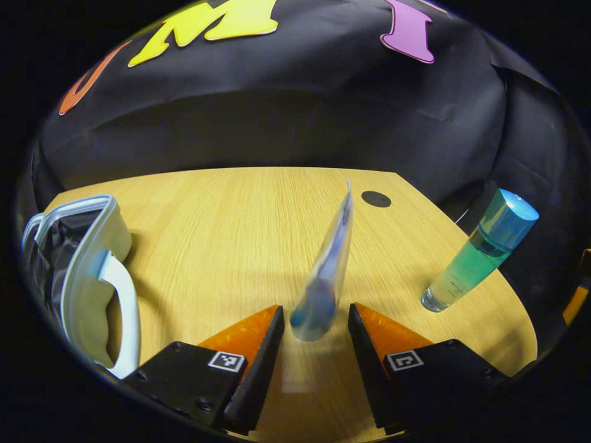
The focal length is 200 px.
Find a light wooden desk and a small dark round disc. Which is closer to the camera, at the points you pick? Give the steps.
Light wooden desk: pixel (223, 227), depth ≈ 21.3 cm
Small dark round disc: pixel (376, 199), depth ≈ 32.4 cm
Compare the depths: 21.3 < 32.4
Closer: light wooden desk
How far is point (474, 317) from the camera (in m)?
0.14
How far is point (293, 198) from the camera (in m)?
0.29
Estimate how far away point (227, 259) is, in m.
0.18
